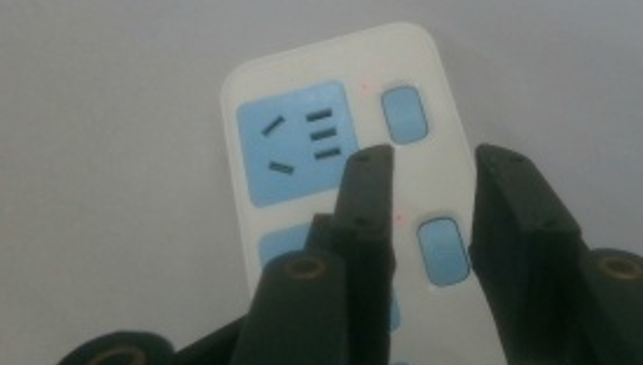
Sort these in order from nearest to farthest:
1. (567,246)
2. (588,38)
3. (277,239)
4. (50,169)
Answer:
(567,246), (277,239), (588,38), (50,169)

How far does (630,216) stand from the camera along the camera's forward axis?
15.7 centimetres

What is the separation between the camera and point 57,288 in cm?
19.1

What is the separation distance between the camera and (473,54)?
182 mm

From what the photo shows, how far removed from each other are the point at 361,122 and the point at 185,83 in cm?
8.3

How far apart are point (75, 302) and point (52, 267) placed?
0.053ft

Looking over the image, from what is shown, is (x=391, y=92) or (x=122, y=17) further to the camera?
(x=122, y=17)

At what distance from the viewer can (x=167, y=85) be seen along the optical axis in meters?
0.204

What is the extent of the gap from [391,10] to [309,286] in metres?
0.152

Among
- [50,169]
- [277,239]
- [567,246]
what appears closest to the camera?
[567,246]

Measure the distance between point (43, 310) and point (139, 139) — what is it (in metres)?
0.066

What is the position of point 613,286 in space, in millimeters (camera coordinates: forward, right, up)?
(62, 38, -14)

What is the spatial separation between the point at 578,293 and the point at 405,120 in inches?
3.60

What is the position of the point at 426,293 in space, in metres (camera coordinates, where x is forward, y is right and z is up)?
(0.136, 0.029, -0.030)

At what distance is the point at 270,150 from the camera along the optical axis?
15.6 centimetres

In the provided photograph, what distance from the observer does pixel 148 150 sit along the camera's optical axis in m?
0.198

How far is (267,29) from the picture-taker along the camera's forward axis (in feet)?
0.662

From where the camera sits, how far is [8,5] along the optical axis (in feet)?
0.751

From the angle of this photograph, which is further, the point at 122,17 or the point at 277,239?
the point at 122,17

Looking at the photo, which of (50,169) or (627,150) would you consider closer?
(627,150)

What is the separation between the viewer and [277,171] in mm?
154

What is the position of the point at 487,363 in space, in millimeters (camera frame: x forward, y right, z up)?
(129, 43, -47)
